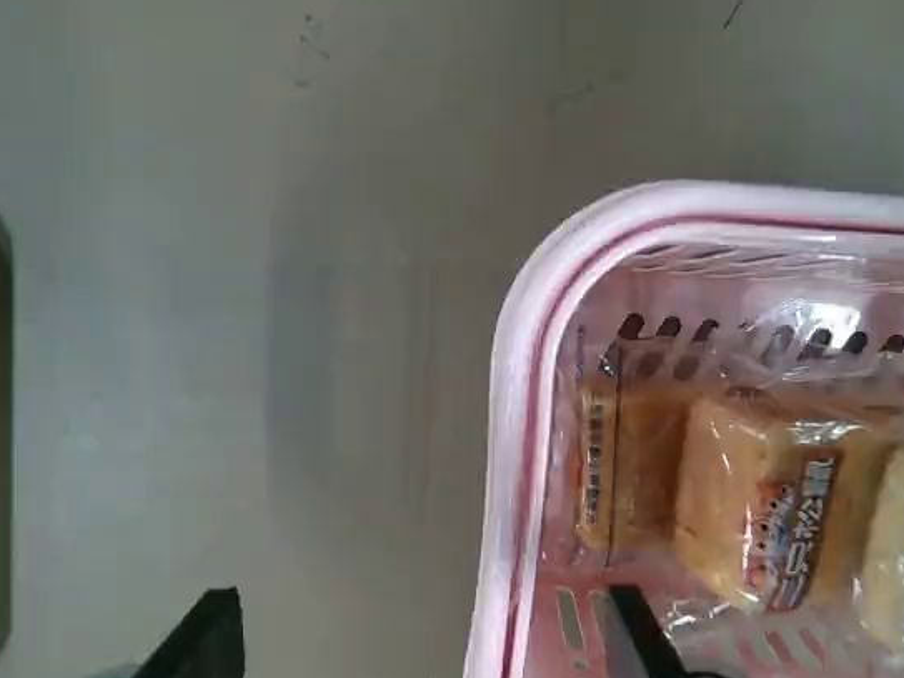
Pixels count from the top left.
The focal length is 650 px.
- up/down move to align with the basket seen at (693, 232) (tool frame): up: 0.087 m
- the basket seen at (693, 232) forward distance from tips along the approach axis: 0.011 m
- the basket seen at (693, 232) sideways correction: right: 0.064 m
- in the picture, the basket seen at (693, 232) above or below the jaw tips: above
